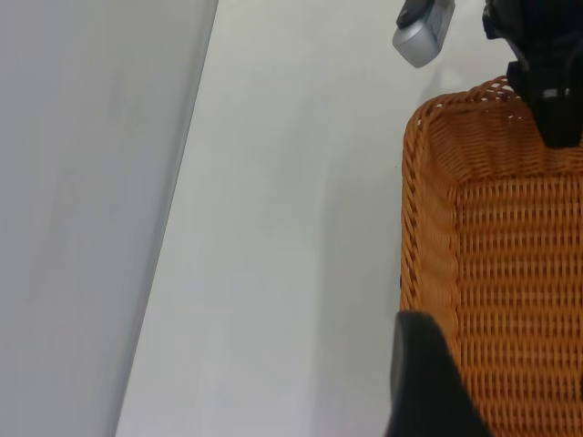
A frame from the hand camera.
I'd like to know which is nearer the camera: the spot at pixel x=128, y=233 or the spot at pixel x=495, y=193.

spot at pixel x=495, y=193

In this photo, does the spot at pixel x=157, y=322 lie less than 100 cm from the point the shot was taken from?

Yes.

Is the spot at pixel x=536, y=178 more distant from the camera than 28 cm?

Yes.

